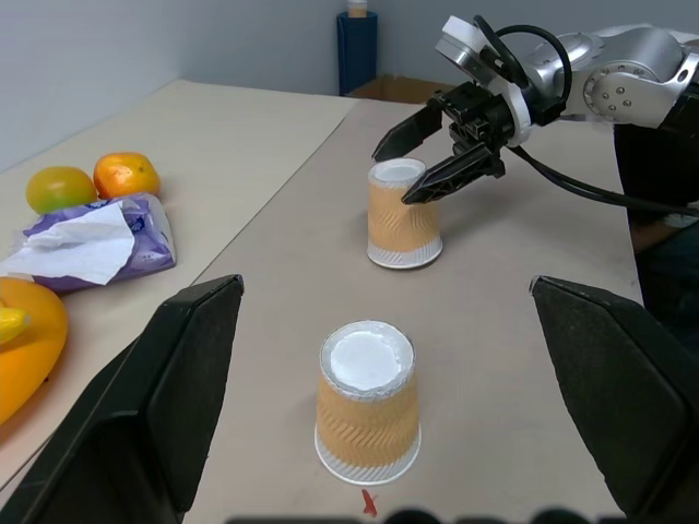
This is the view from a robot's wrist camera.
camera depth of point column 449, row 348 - 0.33 metres
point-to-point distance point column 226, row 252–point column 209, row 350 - 0.37 metres
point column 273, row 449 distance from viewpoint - 0.28 metres
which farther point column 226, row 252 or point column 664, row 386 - point column 226, row 252
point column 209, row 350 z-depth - 0.08 metres
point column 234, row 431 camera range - 0.29 metres
